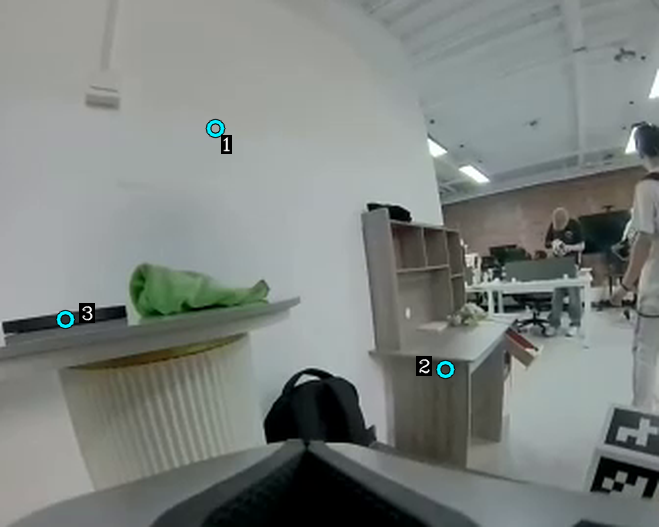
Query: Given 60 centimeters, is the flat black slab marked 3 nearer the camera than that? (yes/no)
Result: yes
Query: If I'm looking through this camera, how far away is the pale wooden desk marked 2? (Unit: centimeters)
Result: Estimated at 104.7 centimeters.
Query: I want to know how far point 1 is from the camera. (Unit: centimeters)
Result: Close to 80.1 centimeters.
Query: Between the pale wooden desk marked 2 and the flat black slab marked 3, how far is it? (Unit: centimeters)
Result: About 113.8 centimeters.
